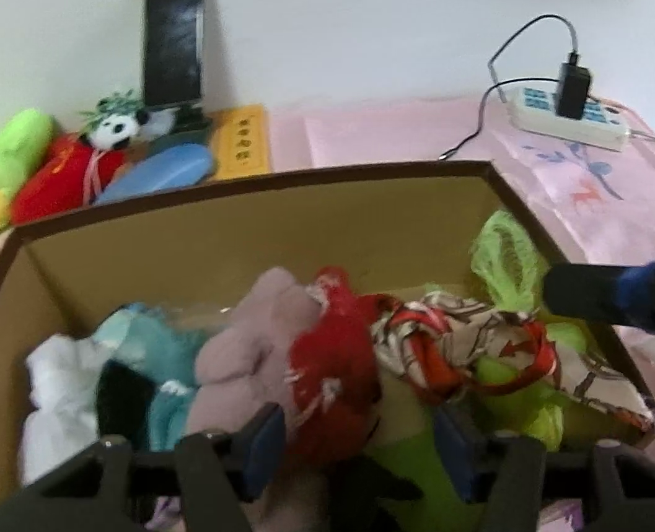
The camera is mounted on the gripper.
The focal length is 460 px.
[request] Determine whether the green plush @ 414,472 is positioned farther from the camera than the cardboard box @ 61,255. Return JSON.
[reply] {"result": false}
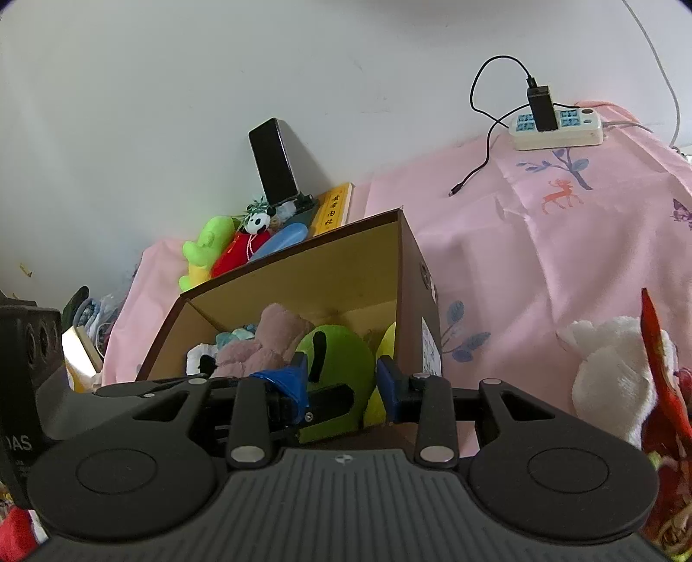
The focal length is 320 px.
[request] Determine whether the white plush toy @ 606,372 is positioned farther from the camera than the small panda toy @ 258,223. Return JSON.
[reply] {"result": false}
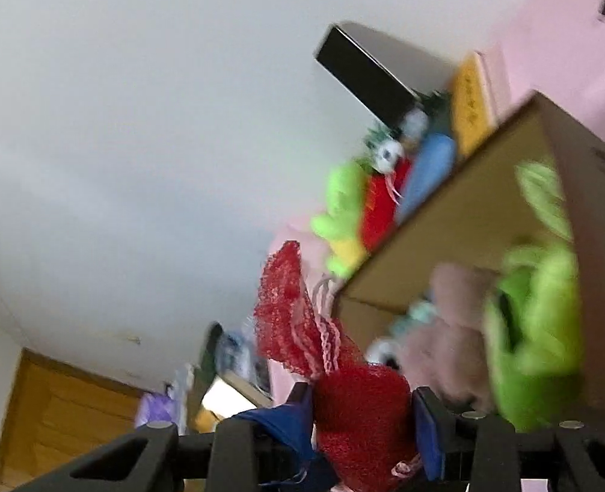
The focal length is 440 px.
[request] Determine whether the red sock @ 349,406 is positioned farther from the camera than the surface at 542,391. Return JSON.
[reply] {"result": false}
